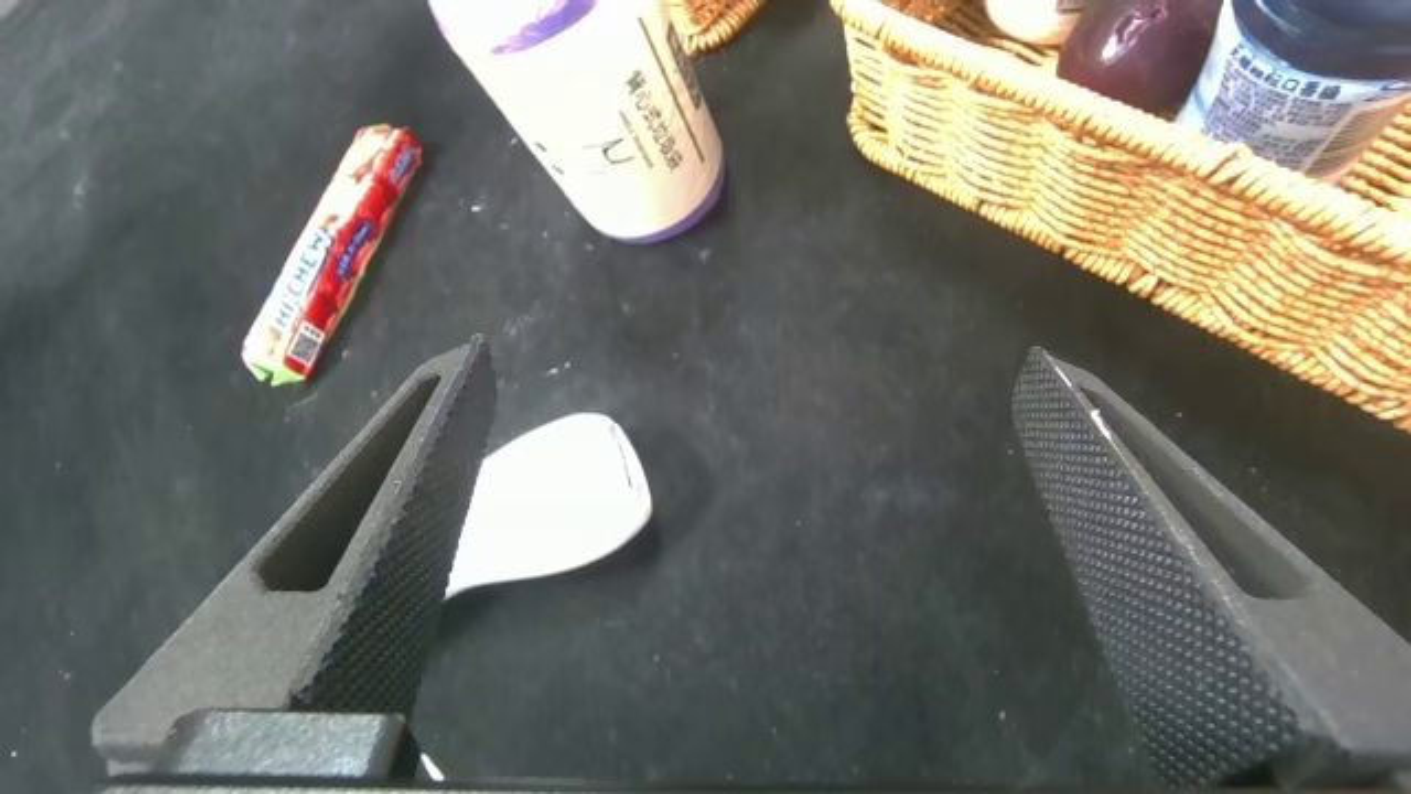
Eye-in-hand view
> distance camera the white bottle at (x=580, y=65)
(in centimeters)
It's about 21.0 centimeters away.
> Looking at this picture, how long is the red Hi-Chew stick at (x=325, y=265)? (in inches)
Estimated 5.2 inches.
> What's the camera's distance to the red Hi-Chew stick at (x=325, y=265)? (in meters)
Estimated at 0.318 meters.
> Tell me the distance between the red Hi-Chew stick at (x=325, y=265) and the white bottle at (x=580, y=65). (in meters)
Best guess: 0.175 meters.
